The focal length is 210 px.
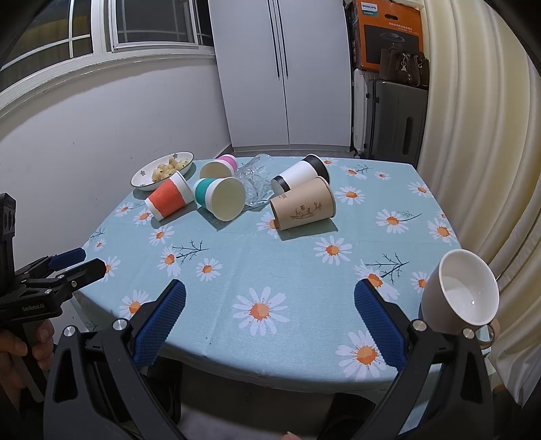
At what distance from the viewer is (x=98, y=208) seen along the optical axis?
0.623 metres

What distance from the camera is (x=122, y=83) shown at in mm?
582

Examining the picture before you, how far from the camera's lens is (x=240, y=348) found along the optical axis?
0.198 meters

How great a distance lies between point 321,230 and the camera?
322 mm

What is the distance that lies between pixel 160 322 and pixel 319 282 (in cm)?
21.1

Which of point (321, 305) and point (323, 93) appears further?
point (323, 93)

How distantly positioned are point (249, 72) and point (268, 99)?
270 millimetres

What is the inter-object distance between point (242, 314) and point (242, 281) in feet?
0.164

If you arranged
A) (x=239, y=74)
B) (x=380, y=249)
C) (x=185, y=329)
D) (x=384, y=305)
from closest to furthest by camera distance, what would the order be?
1. (x=384, y=305)
2. (x=185, y=329)
3. (x=380, y=249)
4. (x=239, y=74)

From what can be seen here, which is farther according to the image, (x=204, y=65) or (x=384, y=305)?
(x=204, y=65)

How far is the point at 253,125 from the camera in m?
1.559

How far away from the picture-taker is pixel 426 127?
78.6 centimetres

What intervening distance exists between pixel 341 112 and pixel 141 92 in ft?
4.390

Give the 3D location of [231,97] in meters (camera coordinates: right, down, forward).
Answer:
(-0.293, -1.020, 1.417)

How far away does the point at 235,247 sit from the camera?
0.316 metres

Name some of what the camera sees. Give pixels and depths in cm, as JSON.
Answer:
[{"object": "orange-banded cup", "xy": [167, 198], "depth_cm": 36.9}, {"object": "teal-banded cup", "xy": [221, 198], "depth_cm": 33.9}, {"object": "brown paper cup", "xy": [304, 207], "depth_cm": 29.7}, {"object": "pink-banded cup", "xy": [219, 167], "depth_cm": 40.0}, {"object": "black-banded white cup", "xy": [301, 174], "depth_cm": 35.0}, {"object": "daisy-print tablecloth", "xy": [271, 257], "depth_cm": 29.3}]

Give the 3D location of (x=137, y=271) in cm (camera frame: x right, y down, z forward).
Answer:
(-22.1, 7.8, 29.6)

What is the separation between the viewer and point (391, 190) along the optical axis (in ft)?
1.251
